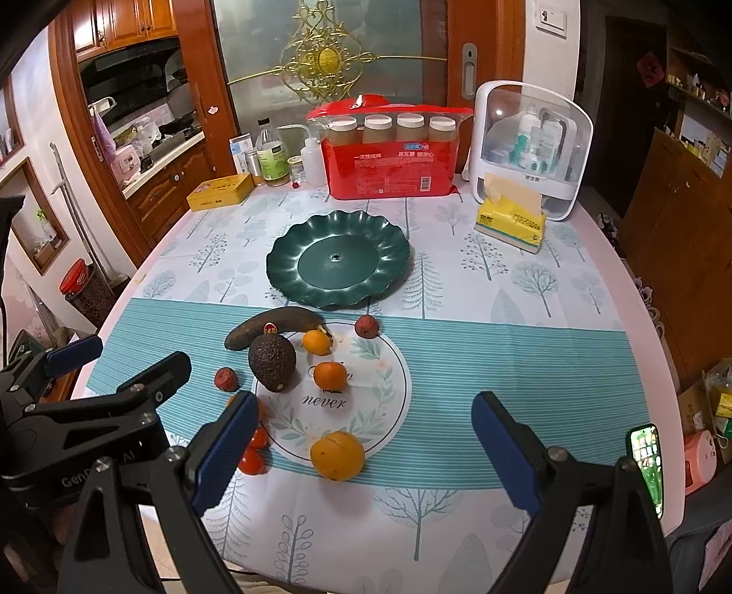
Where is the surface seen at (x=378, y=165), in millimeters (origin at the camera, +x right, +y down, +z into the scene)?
(25, -277, 556)

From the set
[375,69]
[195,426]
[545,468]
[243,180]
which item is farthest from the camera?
[243,180]

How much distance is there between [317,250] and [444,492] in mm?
432

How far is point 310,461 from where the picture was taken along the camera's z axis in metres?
0.281

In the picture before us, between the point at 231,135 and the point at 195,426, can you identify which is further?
the point at 231,135

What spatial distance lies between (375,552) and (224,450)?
25.3 centimetres

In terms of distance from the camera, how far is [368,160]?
0.548 m

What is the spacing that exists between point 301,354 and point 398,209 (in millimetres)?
382

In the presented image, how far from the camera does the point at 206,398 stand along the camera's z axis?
13.18 inches

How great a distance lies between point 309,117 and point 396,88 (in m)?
0.297

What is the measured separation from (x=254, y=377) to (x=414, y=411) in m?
0.214

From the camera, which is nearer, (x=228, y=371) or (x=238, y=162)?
(x=228, y=371)

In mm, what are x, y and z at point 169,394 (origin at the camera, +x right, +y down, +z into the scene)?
(-97, 46, 110)

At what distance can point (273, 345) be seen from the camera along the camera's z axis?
322 millimetres

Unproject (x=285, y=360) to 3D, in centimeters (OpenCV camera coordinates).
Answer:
(-9.5, 7.4, 32.2)

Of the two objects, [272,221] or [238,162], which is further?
[238,162]

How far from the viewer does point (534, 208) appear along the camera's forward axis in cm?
48.1

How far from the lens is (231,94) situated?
61.2 centimetres

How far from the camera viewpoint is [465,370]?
0.345 meters

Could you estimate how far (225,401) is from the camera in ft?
1.089

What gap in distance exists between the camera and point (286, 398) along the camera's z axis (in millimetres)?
334

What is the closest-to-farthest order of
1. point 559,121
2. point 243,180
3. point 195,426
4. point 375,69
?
point 195,426, point 559,121, point 375,69, point 243,180

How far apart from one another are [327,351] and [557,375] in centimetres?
32.1
